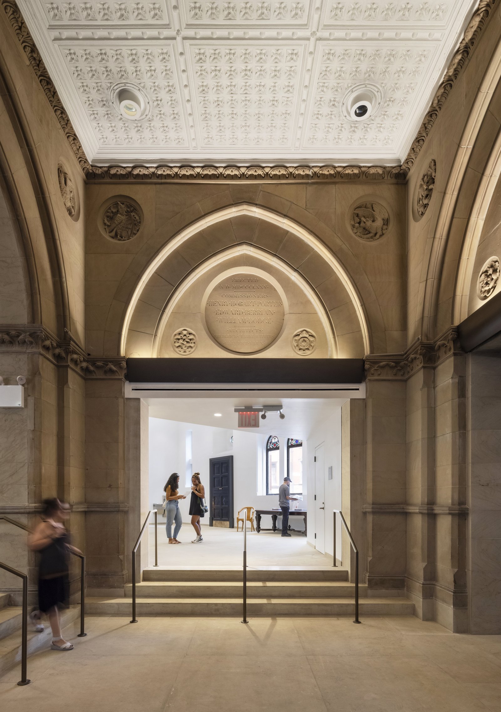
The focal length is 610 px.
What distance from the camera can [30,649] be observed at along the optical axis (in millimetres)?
5914

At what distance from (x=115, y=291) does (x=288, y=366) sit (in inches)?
112

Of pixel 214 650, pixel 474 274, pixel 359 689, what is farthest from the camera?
pixel 474 274

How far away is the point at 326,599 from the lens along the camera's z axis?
8.09 metres

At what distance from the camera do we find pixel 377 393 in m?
8.77

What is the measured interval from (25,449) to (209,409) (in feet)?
14.9

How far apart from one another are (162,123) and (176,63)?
117cm

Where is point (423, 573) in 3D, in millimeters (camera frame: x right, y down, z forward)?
(2153, 2703, 7547)

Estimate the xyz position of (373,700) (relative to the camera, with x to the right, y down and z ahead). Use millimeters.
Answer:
(981, 2753, 4840)

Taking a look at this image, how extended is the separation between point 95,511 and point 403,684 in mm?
4937

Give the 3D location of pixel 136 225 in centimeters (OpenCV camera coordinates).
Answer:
(-175, -200, 934)

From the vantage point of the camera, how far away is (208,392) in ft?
30.0

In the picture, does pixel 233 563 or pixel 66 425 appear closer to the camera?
pixel 66 425

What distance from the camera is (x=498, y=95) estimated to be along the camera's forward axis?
629 cm

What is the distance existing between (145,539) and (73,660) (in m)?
3.35

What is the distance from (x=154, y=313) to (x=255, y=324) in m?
1.63

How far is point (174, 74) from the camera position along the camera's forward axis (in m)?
7.59

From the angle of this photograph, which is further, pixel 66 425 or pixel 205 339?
pixel 205 339

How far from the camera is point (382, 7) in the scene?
6617 millimetres

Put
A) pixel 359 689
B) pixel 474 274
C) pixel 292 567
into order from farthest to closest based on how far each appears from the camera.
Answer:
pixel 292 567, pixel 474 274, pixel 359 689

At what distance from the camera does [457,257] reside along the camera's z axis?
748cm

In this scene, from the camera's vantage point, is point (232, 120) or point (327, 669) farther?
point (232, 120)

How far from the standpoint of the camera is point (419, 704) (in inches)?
188
